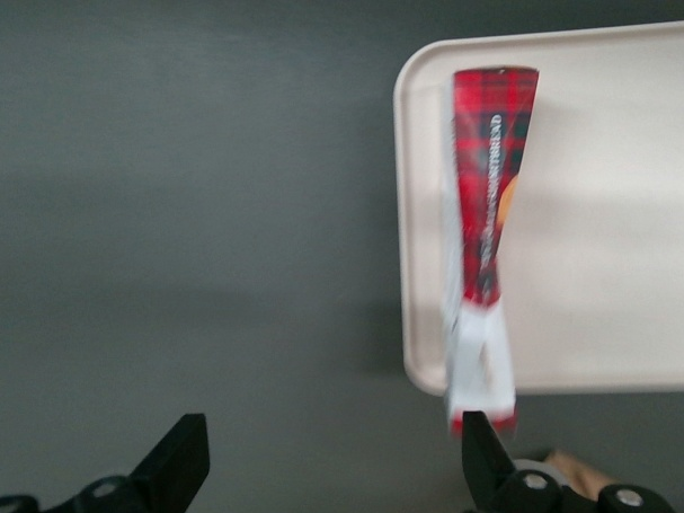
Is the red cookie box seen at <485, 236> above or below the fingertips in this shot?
above
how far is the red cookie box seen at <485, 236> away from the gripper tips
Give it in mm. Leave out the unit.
120
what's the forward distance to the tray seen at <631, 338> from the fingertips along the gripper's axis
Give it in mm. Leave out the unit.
184
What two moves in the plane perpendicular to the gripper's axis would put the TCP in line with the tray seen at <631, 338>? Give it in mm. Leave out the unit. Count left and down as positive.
[-229, 29]
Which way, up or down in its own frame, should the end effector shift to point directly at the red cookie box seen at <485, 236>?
up
